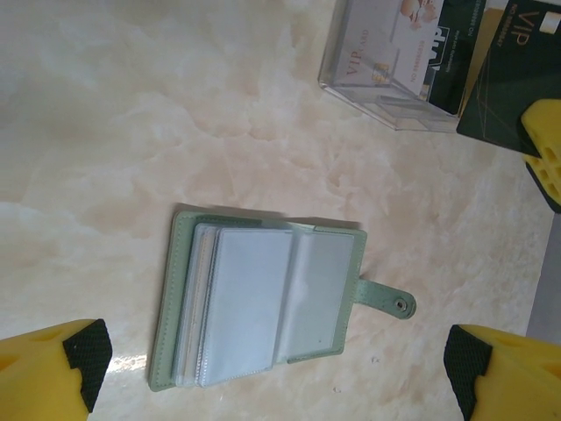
Q: What horizontal-and-vertical displacement aligns the gripper with the black card near [508, 79]?
A: 13.9 cm right, 5.4 cm up
Q: what's the forward distance to the black card near [508, 79] from the fingertips along the gripper's axis
A: 15.2 cm
